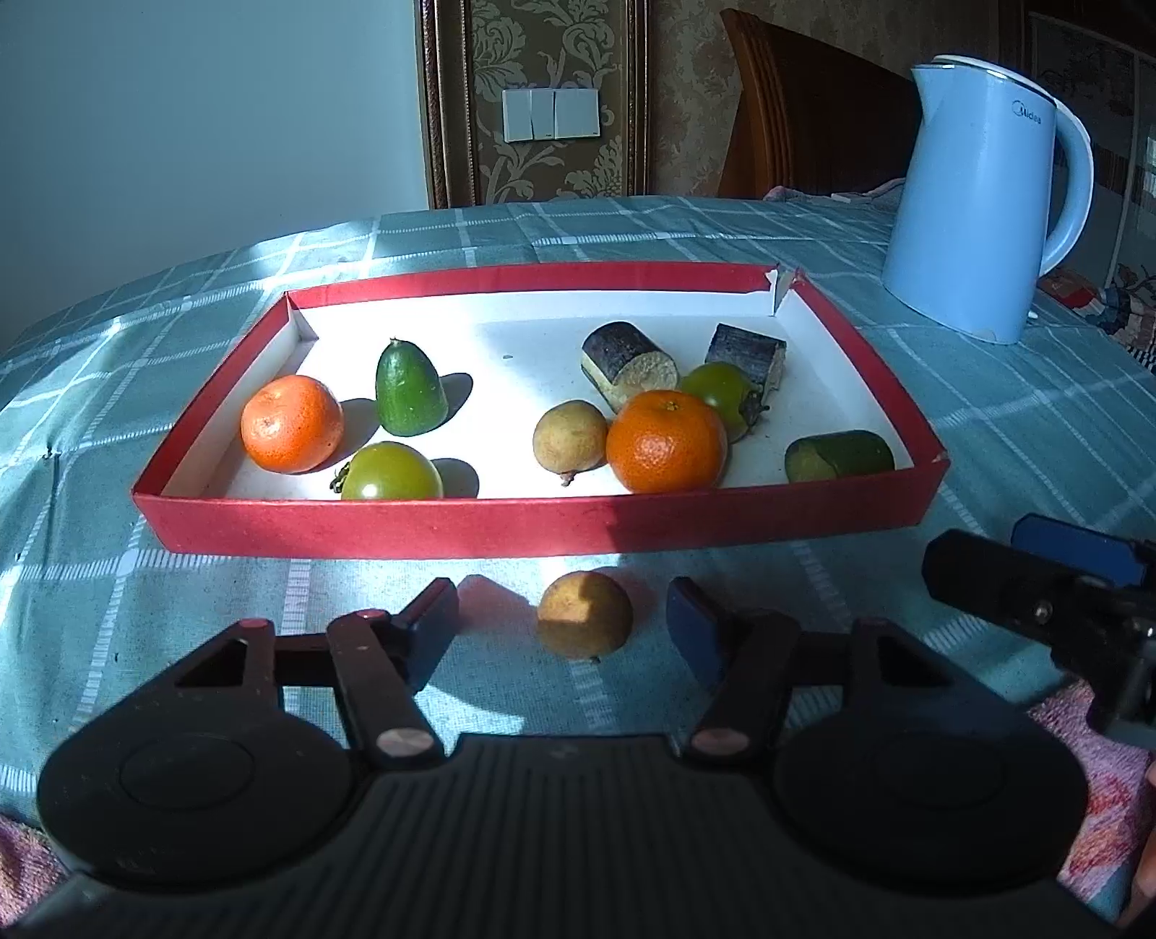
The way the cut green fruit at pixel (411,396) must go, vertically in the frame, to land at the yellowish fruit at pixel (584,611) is down.
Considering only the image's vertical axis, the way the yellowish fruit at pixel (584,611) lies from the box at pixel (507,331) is down.
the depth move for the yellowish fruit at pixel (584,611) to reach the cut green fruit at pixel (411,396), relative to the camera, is farther
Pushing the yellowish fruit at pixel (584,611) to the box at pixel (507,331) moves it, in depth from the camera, farther
